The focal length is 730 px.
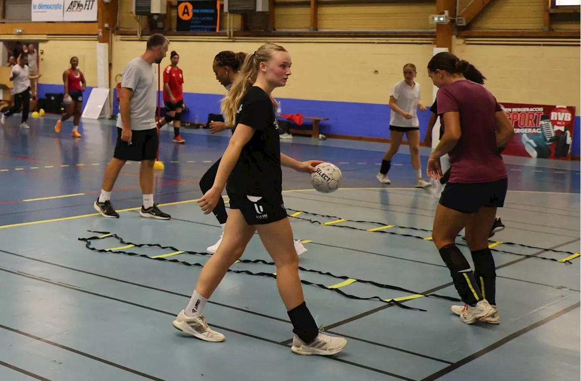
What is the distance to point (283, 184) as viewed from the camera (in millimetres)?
11984

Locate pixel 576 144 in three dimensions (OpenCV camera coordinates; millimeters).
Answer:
(6527, -1040, 16719)

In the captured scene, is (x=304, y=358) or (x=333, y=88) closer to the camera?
(x=304, y=358)

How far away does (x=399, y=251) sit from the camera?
24.1 feet

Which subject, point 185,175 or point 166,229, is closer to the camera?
point 166,229

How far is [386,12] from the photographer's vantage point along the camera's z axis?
19.2m

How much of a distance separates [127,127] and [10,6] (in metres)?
22.9

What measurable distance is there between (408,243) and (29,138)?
12.4m

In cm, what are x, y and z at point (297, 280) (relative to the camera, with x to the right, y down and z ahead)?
(4, 54, 441)

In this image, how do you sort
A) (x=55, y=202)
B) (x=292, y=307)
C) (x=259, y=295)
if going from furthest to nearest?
(x=55, y=202) → (x=259, y=295) → (x=292, y=307)

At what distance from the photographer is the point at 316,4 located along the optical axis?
66.7ft

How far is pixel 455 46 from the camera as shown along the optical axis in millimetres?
18016

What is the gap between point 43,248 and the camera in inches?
277

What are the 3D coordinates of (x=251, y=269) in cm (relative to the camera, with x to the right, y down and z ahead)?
(-35, 70, 652)

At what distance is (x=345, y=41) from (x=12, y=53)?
1478 cm

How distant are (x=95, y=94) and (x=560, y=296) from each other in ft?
71.4

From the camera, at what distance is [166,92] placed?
56.9ft

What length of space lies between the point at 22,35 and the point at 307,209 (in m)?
21.4

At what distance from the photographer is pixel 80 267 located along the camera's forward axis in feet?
20.9

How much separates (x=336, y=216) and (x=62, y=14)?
20290mm

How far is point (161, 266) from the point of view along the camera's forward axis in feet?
21.4

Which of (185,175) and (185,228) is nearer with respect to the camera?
(185,228)

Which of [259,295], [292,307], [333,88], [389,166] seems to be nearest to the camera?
[292,307]
